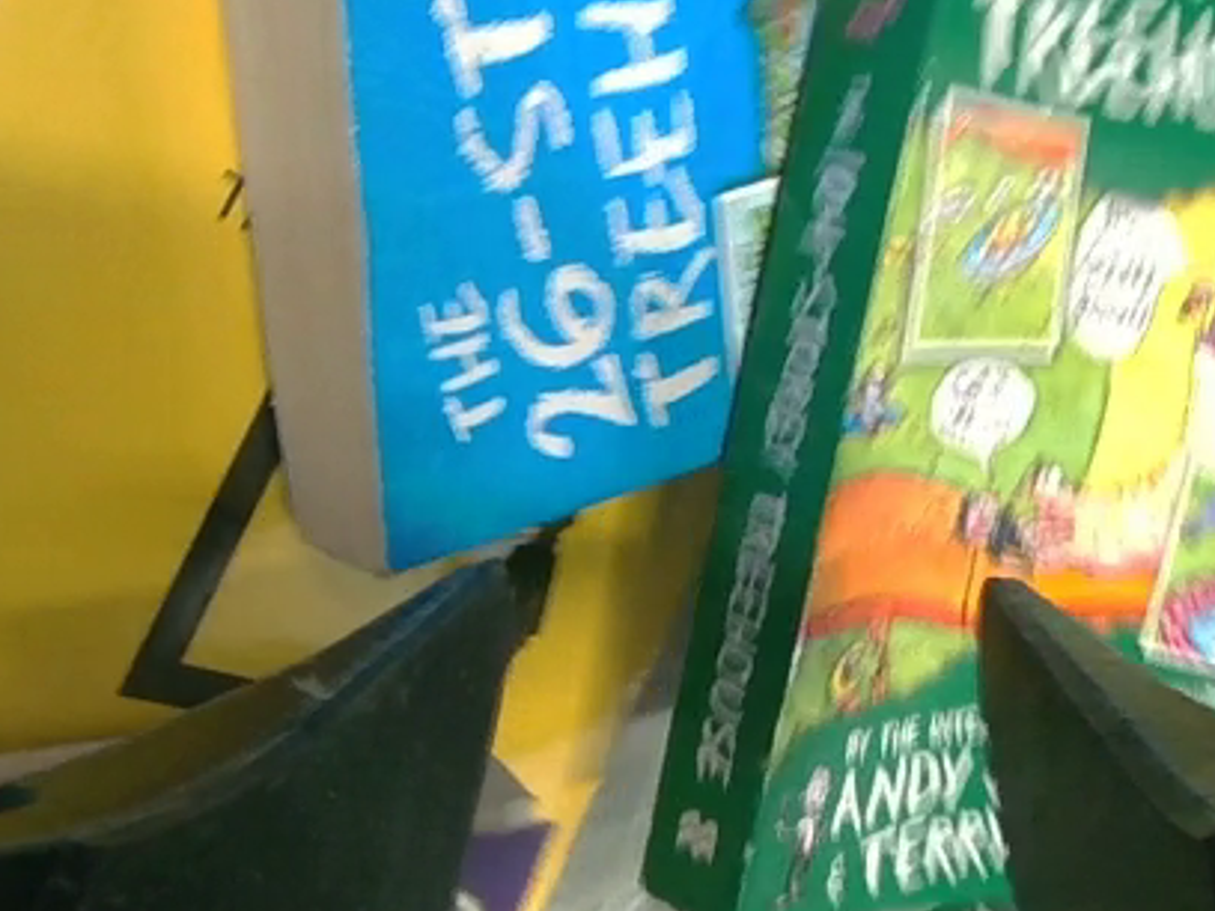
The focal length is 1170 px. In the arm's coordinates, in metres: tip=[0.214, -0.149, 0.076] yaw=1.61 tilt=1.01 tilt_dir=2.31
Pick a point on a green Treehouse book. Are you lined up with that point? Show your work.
Green Treehouse book: pixel (1103, 168)
Spot straight below the gripper: (470, 498)
Offset right in the image ≈ 0.080 m
Offset up in the image ≈ 0.050 m
Image right, in the arm's axes = (cos(yaw), sin(yaw)) = (cos(1.61), sin(1.61)) = (-0.039, 0.999)
Image up, in the arm's axes = (-sin(yaw), cos(yaw)) = (-0.999, -0.039)
Move = offset right × image right + offset up × image up = 0.080 × (-0.039, 0.999) + 0.050 × (-0.999, -0.039) = (-0.053, 0.078) m
New position = tip + move = (0.214, -0.149) + (-0.053, 0.078) = (0.161, -0.071) m
Length of the move = √((-0.053)² + 0.078²) = 0.094 m
Lined up (within 0.02 m)? 0.094 ≥ 0.02, so no
